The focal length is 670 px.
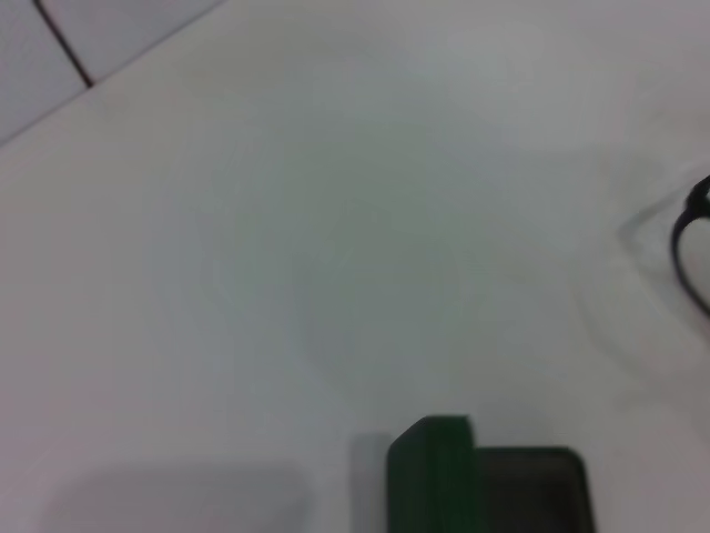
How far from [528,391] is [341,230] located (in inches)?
4.90

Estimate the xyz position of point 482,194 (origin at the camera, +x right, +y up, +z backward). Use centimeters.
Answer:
(7.2, 4.0, -36.2)

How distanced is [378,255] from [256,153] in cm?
9.5

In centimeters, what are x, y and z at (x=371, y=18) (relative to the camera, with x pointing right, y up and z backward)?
(1.4, 15.5, -42.0)

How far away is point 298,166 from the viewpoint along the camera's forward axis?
0.378 m

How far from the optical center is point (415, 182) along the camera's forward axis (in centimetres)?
36.8

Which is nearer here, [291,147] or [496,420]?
[496,420]

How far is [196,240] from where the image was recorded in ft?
1.187

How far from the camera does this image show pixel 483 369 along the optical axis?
322 millimetres

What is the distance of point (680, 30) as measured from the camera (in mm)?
391

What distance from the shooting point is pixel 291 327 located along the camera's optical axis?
1.106 ft

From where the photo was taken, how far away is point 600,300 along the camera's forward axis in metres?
0.333

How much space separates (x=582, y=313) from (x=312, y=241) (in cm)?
14.0

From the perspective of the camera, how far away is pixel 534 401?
31.4 cm

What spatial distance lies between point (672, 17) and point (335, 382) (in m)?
0.289

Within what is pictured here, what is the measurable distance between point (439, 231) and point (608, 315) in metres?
0.092

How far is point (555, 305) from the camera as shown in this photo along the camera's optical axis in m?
0.333

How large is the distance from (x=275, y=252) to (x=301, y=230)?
18mm

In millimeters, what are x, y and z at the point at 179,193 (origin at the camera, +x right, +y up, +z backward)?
(-93, 42, -375)
